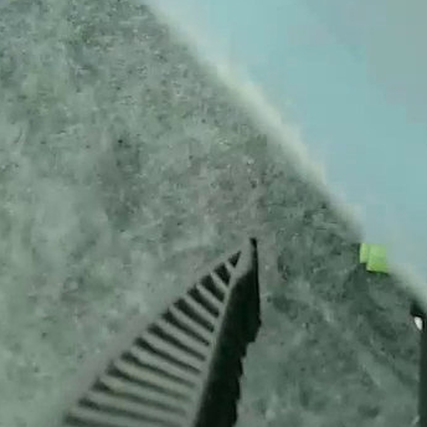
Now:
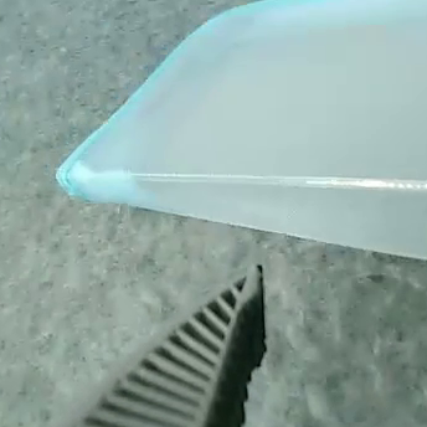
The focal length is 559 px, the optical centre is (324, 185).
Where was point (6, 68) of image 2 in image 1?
out of view
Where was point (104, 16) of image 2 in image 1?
out of view
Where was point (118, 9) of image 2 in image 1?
out of view
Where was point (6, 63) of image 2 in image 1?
out of view
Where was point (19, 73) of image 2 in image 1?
out of view
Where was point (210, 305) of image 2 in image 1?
on the gripper
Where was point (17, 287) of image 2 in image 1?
out of view
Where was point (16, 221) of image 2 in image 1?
out of view
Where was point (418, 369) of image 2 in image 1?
out of view
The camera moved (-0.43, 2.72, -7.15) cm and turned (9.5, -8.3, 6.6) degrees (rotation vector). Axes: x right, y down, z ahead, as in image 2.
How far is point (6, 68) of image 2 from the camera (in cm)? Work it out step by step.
In image 1: out of view, so can't triangulate
Depth ≈ 32.7 cm
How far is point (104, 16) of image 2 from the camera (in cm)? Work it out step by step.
In image 1: out of view, so can't triangulate
Depth ≈ 33.0 cm
